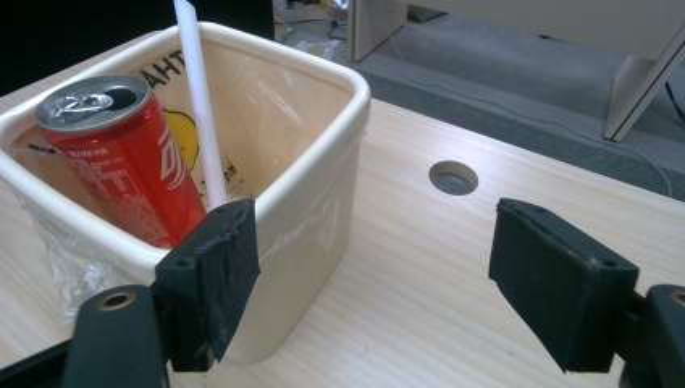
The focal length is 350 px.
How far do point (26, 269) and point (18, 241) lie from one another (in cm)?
3.5

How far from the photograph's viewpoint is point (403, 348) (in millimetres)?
249

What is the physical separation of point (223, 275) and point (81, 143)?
14.4 cm

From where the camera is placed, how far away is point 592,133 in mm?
1455

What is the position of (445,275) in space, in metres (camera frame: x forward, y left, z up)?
(0.287, -0.085, -0.066)

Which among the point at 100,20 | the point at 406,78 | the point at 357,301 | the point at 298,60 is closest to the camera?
the point at 298,60

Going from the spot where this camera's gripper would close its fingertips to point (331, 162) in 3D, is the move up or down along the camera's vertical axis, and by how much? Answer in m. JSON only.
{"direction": "up", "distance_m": 0.025}

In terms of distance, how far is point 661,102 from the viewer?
1.595 metres

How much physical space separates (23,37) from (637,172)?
188.5 cm

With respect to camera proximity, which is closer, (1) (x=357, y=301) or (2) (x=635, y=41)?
(1) (x=357, y=301)

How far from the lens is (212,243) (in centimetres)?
7.2

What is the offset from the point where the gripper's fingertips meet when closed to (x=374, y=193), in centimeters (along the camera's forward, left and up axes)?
(23.3, -2.3, 1.0)

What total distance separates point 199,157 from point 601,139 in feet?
5.428

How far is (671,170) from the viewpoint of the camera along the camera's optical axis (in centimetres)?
131.8

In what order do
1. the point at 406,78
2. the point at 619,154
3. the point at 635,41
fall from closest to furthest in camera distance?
the point at 635,41
the point at 619,154
the point at 406,78

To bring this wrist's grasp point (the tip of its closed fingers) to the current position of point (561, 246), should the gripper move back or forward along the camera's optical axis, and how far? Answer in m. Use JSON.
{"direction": "back", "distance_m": 0.040}

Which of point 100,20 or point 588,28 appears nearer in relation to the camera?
point 100,20

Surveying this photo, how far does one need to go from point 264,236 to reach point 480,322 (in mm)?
194

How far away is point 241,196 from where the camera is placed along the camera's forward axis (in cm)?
33.3

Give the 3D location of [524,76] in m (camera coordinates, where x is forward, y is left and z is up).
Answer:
(1.733, -0.911, 0.588)

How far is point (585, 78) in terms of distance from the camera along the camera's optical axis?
1728mm

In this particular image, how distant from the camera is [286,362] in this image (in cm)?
24.2

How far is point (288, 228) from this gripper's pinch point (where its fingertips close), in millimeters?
66

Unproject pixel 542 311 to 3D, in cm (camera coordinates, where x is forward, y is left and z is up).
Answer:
(7.8, -4.5, -2.6)

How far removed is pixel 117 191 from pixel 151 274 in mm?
89

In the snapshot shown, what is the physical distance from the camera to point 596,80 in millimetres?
1721

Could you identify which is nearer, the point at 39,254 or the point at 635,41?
the point at 39,254
